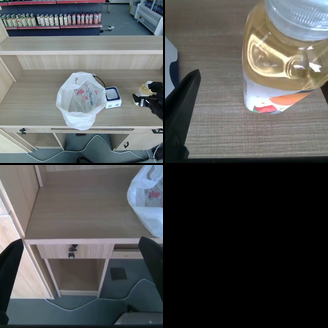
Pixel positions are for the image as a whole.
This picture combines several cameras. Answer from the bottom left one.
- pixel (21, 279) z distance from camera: 714 millimetres.
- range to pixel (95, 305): 1016 millimetres.
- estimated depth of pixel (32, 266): 625 millimetres.
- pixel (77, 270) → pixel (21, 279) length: 407 millimetres.
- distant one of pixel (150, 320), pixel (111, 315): Pixel (111, 315).
